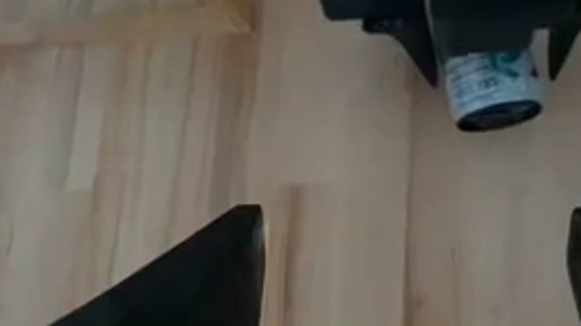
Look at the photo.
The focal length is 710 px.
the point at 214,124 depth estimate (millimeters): 511
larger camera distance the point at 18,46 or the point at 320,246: point at 18,46
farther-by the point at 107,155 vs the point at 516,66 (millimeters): 167
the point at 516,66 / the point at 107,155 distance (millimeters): 306
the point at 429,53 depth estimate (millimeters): 413
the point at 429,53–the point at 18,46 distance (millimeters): 337
